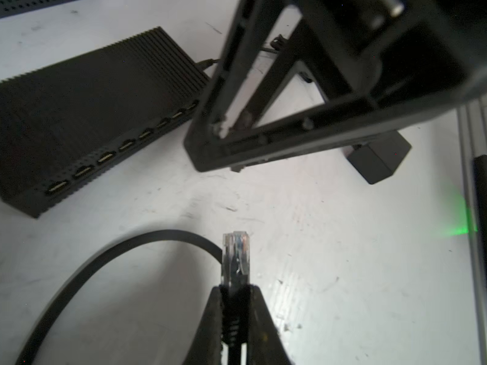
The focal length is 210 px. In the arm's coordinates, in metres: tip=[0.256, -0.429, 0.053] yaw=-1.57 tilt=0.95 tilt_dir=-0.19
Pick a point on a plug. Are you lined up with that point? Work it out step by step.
Plug: at (236, 257)
Where the gripper would land, going straight down: (232, 297)
Gap right in the image ~ 0.000 m
Gap up in the image ~ 0.016 m
Image right, in the arm's axes = (cos(yaw), sin(yaw)) = (cos(-1.57), sin(-1.57)) = (0.001, -1.000)
Image up, in the arm's axes = (-sin(yaw), cos(yaw)) = (1.000, 0.001)
Move = gap right * image right + gap up * image up = 0.000 * (0.001, -1.000) + 0.016 * (1.000, 0.001) = (0.016, 0.000) m
New position = tip + move = (0.256, -0.429) + (0.016, 0.000) = (0.272, -0.429) m
Distance to move = sqrt(0.016**2 + 0.000**2) = 0.016 m
Lined up (within 0.02 m)? 0.016 < 0.02, so yes
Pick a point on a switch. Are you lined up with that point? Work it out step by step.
Switch: at (70, 120)
Where the gripper would land, going straight down: (232, 297)
Gap right in the image ~ -0.094 m
Gap up in the image ~ 0.086 m
Image right, in the arm's axes = (cos(yaw), sin(yaw)) = (cos(-1.57), sin(-1.57)) = (0.001, -1.000)
Image up, in the arm's axes = (-sin(yaw), cos(yaw)) = (1.000, 0.001)
Move = gap right * image right + gap up * image up = -0.094 * (0.001, -1.000) + 0.086 * (1.000, 0.001) = (0.086, 0.094) m
New position = tip + move = (0.256, -0.429) + (0.086, 0.094) = (0.342, -0.335) m
Distance to move = sqrt(0.086**2 + 0.094**2) = 0.127 m
Lined up (within 0.02 m)? 0.127 >= 0.02, so no
